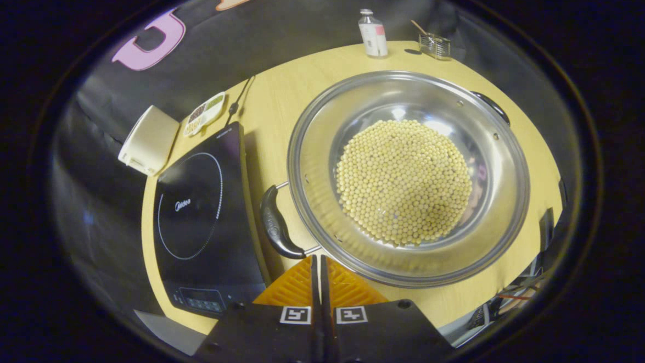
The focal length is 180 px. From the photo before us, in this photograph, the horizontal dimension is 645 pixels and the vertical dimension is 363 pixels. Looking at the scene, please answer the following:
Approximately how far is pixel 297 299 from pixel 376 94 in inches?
10.88

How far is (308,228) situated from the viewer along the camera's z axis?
0.496 ft

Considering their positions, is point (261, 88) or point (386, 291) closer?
point (386, 291)

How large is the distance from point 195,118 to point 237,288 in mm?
528

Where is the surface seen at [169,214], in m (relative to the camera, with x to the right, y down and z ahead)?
(-0.273, 0.064, 0.219)

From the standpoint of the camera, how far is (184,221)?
0.676ft

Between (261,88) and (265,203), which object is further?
(261,88)

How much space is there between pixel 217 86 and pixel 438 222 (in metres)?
0.692

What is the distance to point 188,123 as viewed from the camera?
0.408 m

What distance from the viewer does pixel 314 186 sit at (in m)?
0.193

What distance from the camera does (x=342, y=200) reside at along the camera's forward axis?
21.4cm

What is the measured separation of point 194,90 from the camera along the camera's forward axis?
1.276ft

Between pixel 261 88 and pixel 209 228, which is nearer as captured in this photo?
pixel 209 228

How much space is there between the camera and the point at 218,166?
233mm

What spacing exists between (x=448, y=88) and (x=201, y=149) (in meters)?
0.416

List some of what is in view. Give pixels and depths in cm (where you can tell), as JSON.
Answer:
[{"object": "Midea-branded induction cooktop", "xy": [200, 215], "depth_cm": 20.4}, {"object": "small white bottle", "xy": [373, 34]}]

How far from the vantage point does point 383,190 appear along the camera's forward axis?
207 mm

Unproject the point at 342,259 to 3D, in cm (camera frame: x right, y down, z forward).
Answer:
(1.8, 7.4, 13.3)
